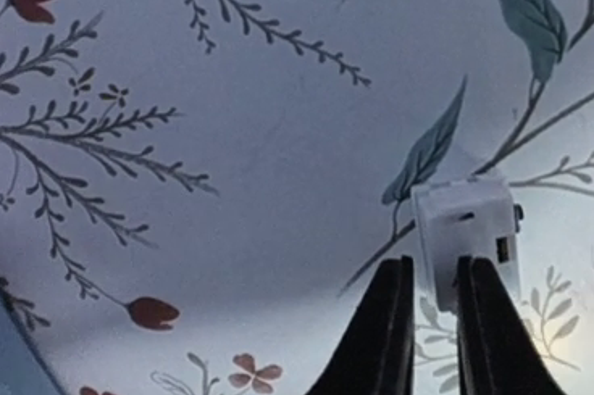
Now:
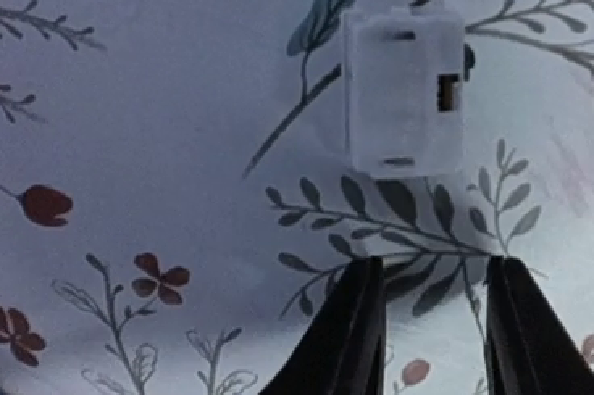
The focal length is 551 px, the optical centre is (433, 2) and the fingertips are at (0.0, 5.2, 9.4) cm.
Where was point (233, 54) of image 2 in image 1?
[335, 202]
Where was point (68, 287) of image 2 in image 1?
[167, 378]
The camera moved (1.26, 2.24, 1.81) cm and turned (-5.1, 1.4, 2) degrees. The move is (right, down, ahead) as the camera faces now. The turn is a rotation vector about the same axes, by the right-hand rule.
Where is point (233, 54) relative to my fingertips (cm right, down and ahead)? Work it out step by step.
In image 1: (335, 202)
Lens distortion: too large to triangulate
Depth by eye ≈ 8.8 cm
Right of the camera ≈ -3.4 cm
Down from the camera ≈ 0.9 cm
Offset = (right, down, depth) - fingertips = (-3.4, 0.9, 8.8) - (0.0, 5.2, 9.4) = (-3.4, -4.3, -0.6) cm
Between the fingers? no
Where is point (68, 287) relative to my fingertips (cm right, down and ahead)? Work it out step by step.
In image 1: (167, 378)
Lens distortion: too large to triangulate
Depth by eye ≈ 8.4 cm
Right of the camera ≈ -7.4 cm
Down from the camera ≈ 5.8 cm
Offset = (right, down, depth) - fingertips = (-7.4, 5.8, 8.4) - (0.0, 5.2, 9.4) = (-7.4, 0.6, -1.0) cm
Between the fingers? no
